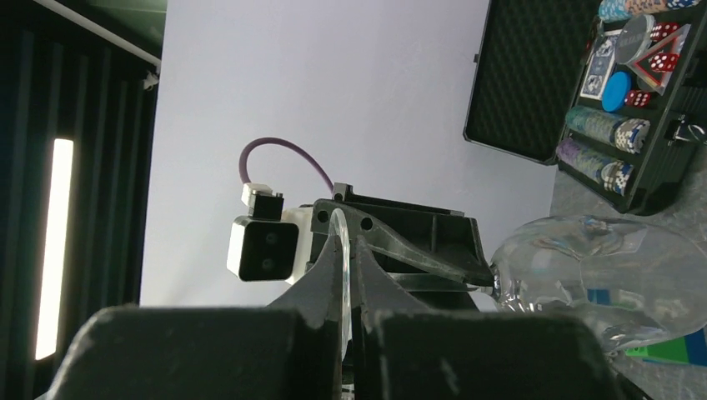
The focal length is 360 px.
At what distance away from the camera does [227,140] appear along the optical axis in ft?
2.85

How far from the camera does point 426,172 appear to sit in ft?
2.73

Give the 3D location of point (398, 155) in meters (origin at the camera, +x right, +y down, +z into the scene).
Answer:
(0.108, -0.106, 0.837)

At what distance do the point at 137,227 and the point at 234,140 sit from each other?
2117 mm

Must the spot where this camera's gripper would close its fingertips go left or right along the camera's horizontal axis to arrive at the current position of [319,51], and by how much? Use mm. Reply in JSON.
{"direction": "left", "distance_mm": 73}

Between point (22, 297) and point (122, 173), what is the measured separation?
0.92m

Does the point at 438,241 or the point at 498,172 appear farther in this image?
the point at 498,172

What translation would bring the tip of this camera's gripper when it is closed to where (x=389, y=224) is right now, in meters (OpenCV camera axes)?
(0.026, -0.002, 0.078)

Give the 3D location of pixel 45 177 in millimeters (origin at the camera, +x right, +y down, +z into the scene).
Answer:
(-1654, -126, 1928)

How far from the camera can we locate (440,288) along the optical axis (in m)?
0.20

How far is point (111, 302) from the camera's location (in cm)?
240.5

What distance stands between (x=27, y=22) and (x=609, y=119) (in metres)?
2.42

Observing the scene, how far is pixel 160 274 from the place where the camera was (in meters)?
0.91

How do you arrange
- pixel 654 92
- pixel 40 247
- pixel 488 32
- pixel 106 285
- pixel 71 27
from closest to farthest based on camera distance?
pixel 654 92 < pixel 488 32 < pixel 71 27 < pixel 40 247 < pixel 106 285

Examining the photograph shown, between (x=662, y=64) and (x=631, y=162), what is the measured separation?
109mm

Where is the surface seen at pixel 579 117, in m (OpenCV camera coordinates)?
(0.333, -0.123, 0.522)

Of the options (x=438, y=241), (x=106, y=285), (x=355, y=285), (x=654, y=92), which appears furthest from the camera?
(x=106, y=285)

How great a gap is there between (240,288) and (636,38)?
880mm

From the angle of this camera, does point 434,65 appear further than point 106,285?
No

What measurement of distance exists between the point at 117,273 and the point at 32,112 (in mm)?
1117

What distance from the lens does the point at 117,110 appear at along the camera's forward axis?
89.44 inches

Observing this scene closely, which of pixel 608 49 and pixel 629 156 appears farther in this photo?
pixel 608 49

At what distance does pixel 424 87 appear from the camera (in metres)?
0.82

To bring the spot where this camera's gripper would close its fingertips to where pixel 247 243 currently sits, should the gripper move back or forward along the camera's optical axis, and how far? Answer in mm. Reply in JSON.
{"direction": "forward", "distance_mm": 94}

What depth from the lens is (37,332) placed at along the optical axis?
6.463ft

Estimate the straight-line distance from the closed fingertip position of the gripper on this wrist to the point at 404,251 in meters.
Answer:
0.05

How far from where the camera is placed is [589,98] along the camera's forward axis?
526 millimetres
